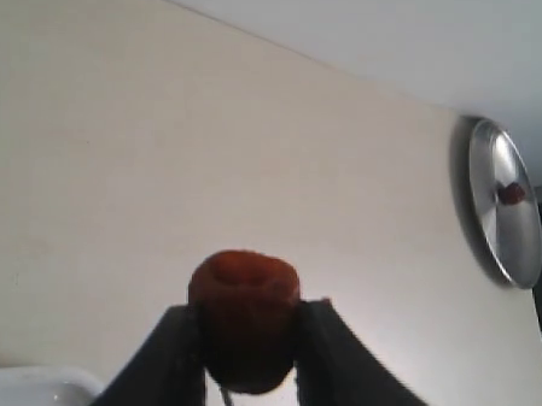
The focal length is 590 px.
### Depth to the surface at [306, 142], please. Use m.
0.474 metres

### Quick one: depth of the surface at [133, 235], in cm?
32.0 centimetres

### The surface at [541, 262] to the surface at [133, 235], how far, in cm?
64.6 centimetres

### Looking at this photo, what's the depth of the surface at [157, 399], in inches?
3.2 inches

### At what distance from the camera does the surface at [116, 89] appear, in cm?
33.4 centimetres

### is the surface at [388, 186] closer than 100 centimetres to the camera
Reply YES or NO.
YES

